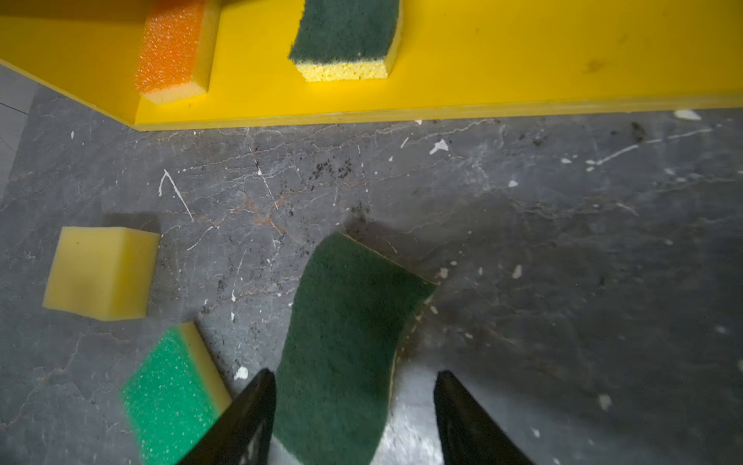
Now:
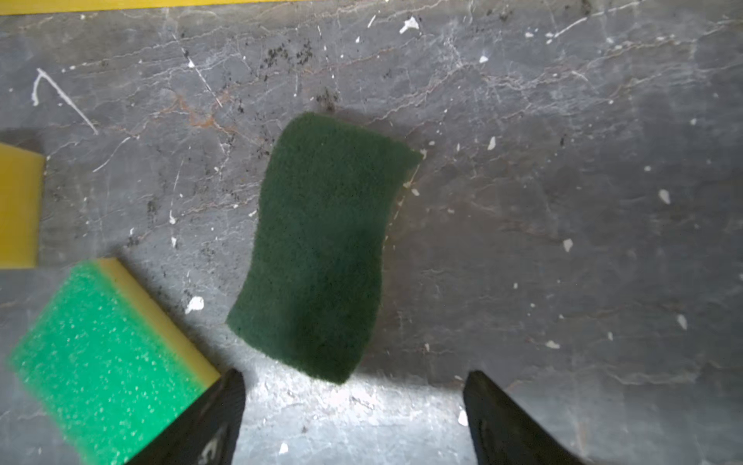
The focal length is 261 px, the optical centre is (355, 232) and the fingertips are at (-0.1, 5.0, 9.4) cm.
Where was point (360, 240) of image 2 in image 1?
[369, 363]
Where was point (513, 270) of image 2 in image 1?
[534, 415]
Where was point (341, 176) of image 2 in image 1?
[358, 300]
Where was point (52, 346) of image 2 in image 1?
[145, 389]
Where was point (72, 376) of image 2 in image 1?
[153, 416]
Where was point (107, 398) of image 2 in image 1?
[172, 443]
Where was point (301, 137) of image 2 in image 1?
[329, 257]
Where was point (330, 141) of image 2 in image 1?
[352, 265]
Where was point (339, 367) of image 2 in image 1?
out of view
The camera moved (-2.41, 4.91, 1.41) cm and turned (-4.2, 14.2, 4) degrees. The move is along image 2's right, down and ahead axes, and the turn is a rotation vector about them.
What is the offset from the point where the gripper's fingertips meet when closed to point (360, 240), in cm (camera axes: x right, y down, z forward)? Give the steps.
Same point in image 1: (369, 363)
Lens distortion: small, but non-square pixels can throw off triangulation
Depth ≈ 12.3 cm
Right of the camera = (x - centre x) · depth / focal length = (360 - 355) · 12.3 / 261 = 0.2 cm
Down from the camera = (y - centre y) · depth / focal length = (240 - 232) · 12.3 / 261 = 0.4 cm
From the fingertips = (right, down, depth) - fingertips = (0.2, 0.4, 12.3) - (-0.1, 5.0, 9.4) = (0.3, -4.6, 2.9) cm
Would closing now pinch that exact spot? no
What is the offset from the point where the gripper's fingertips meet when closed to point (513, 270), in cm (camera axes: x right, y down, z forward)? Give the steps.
Same point in image 1: (534, 415)
Lens distortion: small, but non-square pixels can throw off triangulation
Depth ≈ 13.5 cm
Right of the camera = (x - centre x) · depth / focal length = (513 - 355) · 13.5 / 261 = 8.2 cm
Down from the camera = (y - centre y) · depth / focal length = (270 - 232) · 13.5 / 261 = 2.0 cm
From the fingertips = (right, down, depth) - fingertips = (8.2, 2.0, 13.5) - (-0.1, 5.0, 9.4) = (8.3, -3.0, 4.1) cm
Would closing now pinch that exact spot? no
